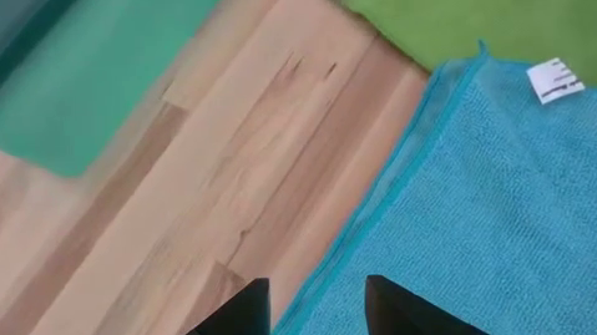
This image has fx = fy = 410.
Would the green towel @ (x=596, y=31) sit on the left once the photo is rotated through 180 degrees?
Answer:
yes
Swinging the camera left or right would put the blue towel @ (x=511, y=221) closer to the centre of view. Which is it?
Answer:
right
